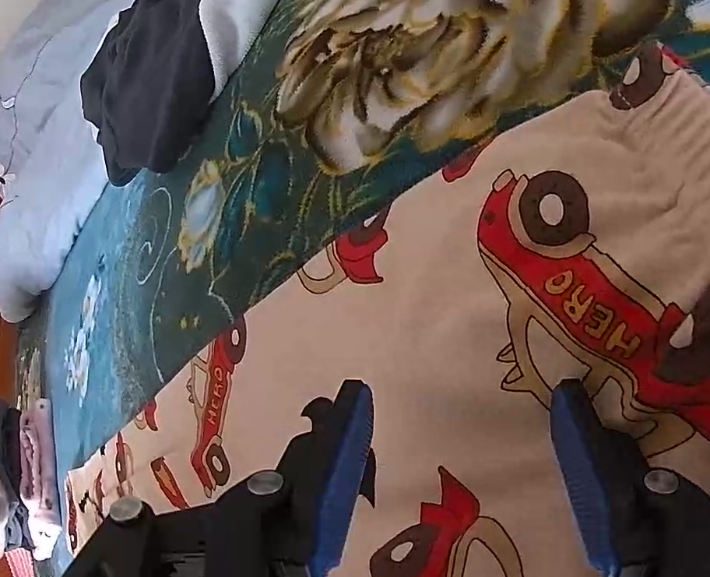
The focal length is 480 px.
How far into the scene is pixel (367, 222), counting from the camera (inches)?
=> 7 inches
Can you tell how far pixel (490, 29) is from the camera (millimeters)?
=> 170 millimeters
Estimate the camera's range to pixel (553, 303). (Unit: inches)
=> 4 inches
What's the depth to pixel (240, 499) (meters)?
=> 0.08 meters
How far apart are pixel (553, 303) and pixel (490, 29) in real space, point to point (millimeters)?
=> 124 millimeters
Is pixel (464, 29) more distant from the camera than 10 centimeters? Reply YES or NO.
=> YES
